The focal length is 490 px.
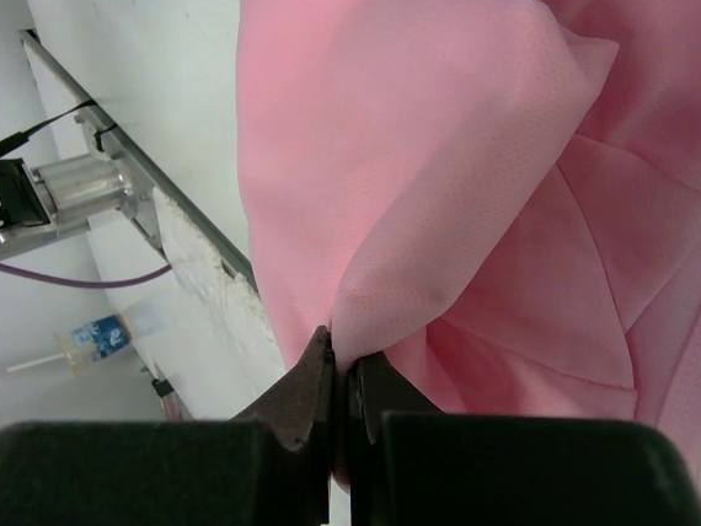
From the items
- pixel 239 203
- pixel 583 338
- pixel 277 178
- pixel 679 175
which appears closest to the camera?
pixel 679 175

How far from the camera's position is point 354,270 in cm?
11.4

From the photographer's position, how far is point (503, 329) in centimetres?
17.8

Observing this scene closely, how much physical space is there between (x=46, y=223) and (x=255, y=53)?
16.06 inches

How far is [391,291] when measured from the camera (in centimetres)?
11.2

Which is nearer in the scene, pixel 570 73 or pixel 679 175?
pixel 570 73

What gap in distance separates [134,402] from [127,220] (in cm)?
74.4

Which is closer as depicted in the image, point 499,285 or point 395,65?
point 395,65

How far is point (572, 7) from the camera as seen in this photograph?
0.126 metres

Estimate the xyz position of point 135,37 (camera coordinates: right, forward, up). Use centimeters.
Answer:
(-16.8, 37.1, 17.6)

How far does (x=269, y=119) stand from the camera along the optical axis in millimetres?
180

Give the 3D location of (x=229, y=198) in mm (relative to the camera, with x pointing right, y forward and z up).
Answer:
(-89, 356, 48)

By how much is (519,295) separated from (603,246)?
0.033 meters

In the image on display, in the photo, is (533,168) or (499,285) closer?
(533,168)

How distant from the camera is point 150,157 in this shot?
1.524 feet

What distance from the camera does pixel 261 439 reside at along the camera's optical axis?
0.117 feet

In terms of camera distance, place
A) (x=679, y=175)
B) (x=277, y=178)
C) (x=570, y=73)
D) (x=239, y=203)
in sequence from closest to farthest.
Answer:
1. (x=570, y=73)
2. (x=679, y=175)
3. (x=277, y=178)
4. (x=239, y=203)

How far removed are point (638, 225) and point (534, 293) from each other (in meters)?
0.040

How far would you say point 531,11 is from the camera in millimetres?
105

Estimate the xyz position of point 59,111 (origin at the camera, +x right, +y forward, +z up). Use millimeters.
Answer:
(-403, 657, 211)

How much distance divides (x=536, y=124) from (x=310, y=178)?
0.080m

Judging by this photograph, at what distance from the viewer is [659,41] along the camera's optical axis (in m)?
0.117

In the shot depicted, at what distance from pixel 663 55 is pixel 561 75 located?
35 millimetres
